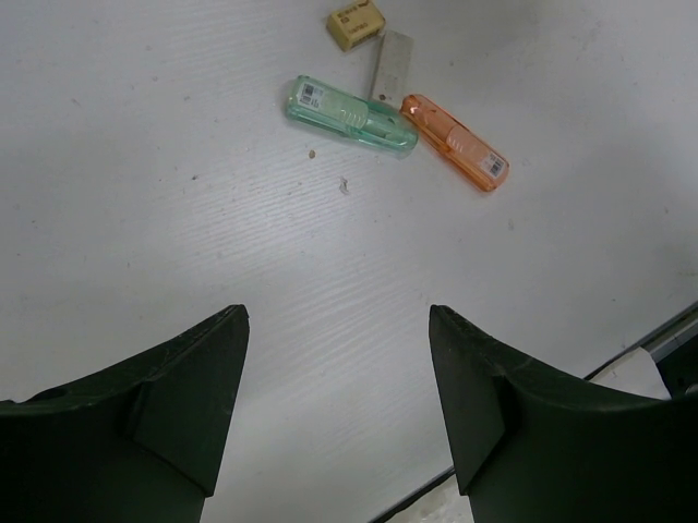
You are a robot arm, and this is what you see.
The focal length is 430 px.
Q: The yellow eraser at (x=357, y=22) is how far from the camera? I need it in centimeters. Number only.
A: 27.3
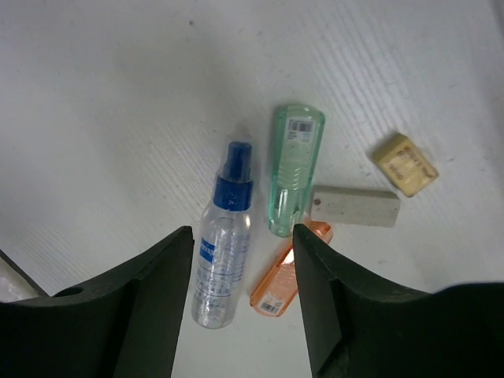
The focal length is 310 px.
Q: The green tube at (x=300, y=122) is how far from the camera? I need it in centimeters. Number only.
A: 17.4
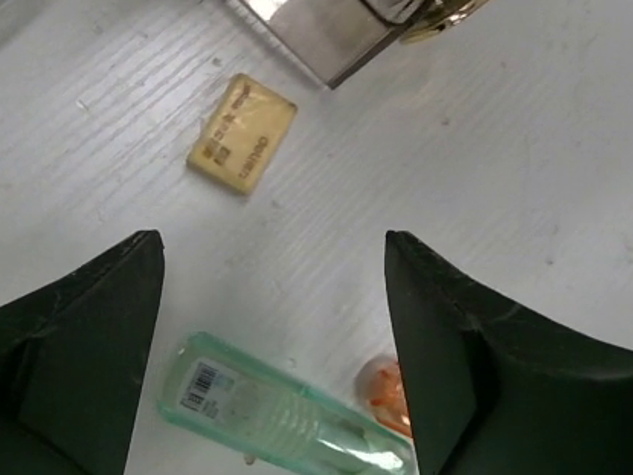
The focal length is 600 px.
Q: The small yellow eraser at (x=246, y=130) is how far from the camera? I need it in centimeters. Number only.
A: 18.4
